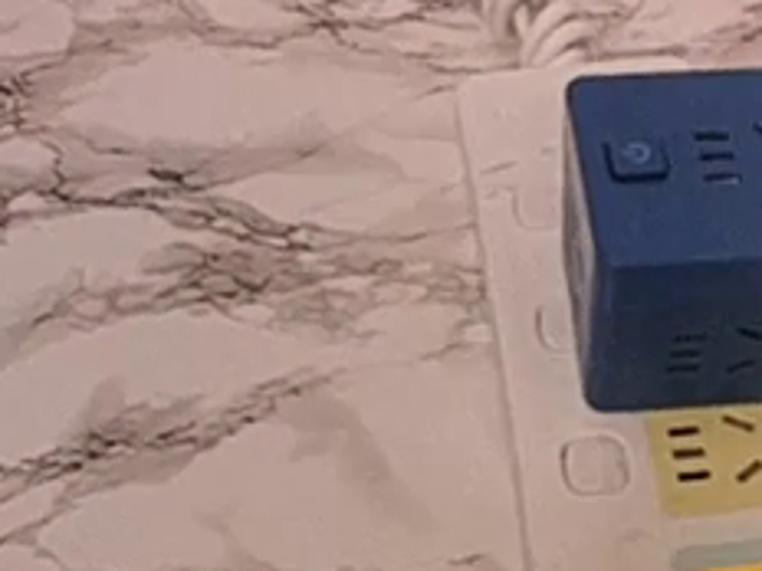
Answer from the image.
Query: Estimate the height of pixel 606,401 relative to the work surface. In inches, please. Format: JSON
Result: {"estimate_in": 1.4}
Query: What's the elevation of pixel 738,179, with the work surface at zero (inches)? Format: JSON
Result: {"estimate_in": 3.5}
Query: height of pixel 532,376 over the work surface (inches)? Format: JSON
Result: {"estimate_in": 1.1}
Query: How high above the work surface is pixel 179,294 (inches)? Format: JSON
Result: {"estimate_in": 0.0}
